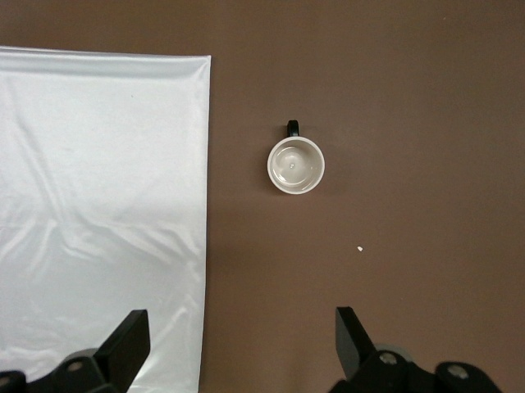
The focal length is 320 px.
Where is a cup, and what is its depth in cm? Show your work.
Position in the image: (296, 160)
Edges: (281, 189), (310, 141)
Size in the image = √((310 - 281)² + (189 - 141)²) = 56 px
Real size ≈ 10.3 cm
Depth = focal length × real size / size in the image = 320 × 10.3 / 56 = 58.9 cm
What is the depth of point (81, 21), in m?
0.59
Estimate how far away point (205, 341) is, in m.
0.64
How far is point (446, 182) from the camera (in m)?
0.60
